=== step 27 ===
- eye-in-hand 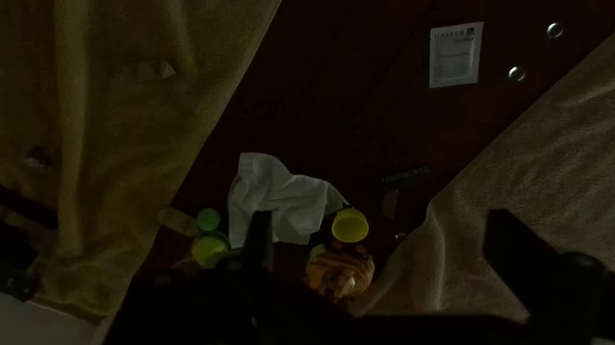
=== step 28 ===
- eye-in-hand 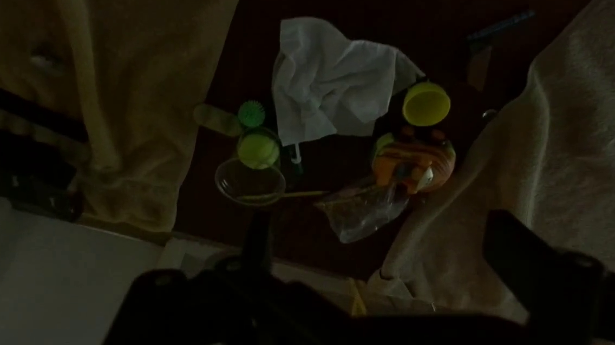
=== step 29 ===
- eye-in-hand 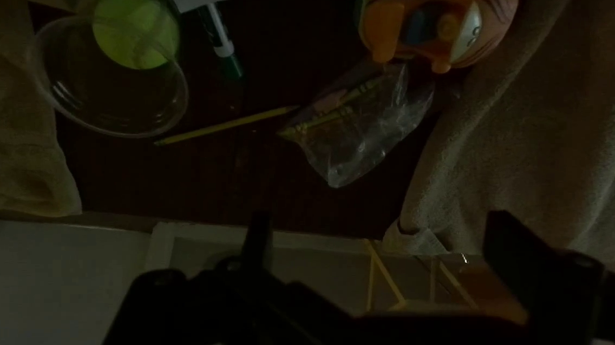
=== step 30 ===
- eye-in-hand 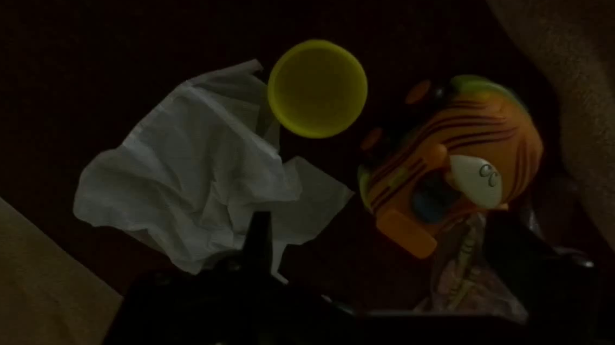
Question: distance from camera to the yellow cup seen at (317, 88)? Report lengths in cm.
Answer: 26.0 cm

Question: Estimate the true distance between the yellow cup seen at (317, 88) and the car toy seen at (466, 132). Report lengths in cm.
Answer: 9.6 cm

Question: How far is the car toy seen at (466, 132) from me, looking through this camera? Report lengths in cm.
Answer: 23.3 cm

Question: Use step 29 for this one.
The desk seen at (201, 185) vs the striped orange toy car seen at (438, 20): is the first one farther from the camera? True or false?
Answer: true

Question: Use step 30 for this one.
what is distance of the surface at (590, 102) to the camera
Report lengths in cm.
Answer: 25.5 cm

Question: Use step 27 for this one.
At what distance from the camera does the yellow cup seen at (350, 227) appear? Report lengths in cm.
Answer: 65.7 cm

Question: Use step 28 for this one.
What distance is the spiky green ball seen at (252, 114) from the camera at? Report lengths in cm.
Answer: 54.9 cm

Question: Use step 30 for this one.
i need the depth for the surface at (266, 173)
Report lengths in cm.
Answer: 27.3 cm

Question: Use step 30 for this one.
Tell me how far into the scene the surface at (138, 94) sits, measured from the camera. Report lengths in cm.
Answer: 27.1 cm

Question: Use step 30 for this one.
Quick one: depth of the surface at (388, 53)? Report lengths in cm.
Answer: 25.8 cm

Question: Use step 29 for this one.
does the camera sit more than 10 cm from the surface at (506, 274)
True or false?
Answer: true

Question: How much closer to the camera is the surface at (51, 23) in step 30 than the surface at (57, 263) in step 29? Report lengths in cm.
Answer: 138.3 cm

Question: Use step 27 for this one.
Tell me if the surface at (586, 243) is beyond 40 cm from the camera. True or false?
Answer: true

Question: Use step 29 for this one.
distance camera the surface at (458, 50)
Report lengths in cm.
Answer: 29.6 cm

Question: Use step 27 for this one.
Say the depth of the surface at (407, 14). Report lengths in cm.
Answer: 47.9 cm

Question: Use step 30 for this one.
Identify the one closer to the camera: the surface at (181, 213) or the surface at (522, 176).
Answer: the surface at (522, 176)

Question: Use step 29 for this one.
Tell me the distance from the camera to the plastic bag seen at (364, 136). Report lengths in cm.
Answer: 39.5 cm

